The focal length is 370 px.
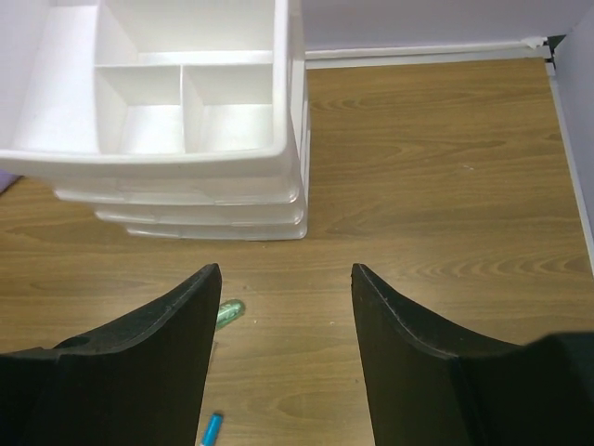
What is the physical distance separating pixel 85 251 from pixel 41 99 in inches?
9.53

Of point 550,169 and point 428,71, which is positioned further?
point 428,71

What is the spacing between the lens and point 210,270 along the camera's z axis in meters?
0.14

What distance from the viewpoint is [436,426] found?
0.06 metres

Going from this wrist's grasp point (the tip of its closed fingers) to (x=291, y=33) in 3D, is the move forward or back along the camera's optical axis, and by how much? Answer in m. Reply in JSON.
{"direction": "forward", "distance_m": 0.108}

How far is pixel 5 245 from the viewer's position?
48.3 centimetres

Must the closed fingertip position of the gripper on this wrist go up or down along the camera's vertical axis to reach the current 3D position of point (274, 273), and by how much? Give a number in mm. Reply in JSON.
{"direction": "down", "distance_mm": 40}

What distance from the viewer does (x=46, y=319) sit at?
1.481ft

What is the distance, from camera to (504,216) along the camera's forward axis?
0.45 m

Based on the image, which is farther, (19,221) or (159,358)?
(19,221)

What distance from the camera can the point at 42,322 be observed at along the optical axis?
1.478ft

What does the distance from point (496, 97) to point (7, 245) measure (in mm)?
690

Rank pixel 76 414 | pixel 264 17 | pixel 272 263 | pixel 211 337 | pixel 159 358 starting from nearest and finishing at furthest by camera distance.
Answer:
1. pixel 76 414
2. pixel 159 358
3. pixel 211 337
4. pixel 264 17
5. pixel 272 263

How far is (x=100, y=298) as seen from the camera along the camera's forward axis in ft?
1.49

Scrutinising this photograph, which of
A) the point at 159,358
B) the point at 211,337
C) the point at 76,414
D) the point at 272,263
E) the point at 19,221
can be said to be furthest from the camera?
the point at 19,221

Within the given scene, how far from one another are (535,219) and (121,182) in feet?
1.51

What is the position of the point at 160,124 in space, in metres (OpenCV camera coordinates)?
(-0.108, -0.078, 0.280)

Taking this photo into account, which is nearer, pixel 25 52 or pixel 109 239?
pixel 25 52

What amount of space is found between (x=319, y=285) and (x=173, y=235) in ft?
0.65

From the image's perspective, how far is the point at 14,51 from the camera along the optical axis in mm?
281

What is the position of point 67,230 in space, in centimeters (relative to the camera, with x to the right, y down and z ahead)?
(-31.0, 0.8, 48.2)

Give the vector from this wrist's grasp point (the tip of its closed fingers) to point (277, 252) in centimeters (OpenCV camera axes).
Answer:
(-2.2, 1.4, 30.5)

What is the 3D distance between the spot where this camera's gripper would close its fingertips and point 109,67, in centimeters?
21.1

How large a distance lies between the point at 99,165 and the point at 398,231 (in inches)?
13.03

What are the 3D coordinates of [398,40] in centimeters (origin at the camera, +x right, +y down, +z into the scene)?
(14.4, -26.8, 52.6)

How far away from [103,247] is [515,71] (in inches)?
23.97

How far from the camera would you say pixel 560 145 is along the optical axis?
18.40 inches
